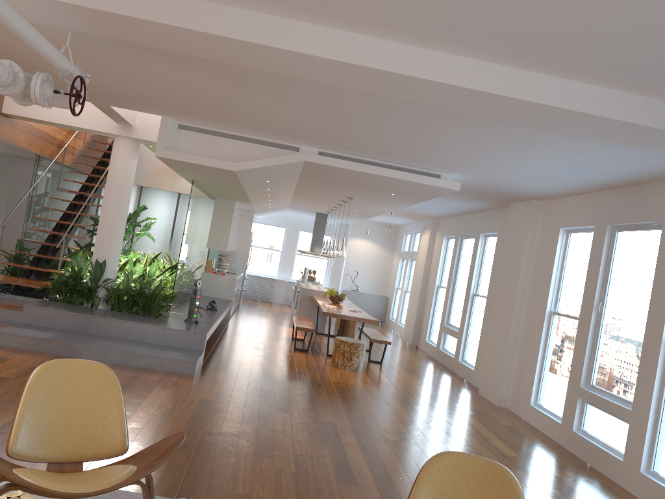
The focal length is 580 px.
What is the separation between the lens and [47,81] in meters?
3.69

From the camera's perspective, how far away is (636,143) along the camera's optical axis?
3.90m

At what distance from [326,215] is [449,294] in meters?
4.23

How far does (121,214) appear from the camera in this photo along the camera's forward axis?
7.37 meters

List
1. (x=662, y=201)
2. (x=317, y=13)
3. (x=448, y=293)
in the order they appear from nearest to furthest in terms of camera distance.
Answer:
(x=317, y=13), (x=662, y=201), (x=448, y=293)

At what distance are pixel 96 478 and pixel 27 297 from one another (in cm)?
533

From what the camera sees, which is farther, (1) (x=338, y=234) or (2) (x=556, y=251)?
(1) (x=338, y=234)

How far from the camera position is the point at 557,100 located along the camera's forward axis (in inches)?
135

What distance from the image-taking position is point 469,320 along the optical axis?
946 cm

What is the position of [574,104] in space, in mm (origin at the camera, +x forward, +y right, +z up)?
(3436, 1443, 866)

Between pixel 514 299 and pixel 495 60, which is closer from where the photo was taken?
pixel 495 60

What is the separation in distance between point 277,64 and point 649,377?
3.97m

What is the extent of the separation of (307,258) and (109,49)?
12467 millimetres

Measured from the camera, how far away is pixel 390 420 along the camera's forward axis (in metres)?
5.82

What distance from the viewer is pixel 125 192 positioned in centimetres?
738

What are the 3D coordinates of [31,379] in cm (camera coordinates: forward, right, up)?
(288, -151, -65)

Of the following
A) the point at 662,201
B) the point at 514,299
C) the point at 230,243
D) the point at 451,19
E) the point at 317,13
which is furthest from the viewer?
the point at 230,243

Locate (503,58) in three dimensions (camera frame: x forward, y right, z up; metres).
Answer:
(3.29, 0.98, 1.09)

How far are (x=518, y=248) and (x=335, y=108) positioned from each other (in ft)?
13.2

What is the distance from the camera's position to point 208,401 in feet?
17.6

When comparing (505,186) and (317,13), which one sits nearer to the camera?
(317,13)

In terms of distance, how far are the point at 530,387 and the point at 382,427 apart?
7.66 ft

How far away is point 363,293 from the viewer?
15.5 metres
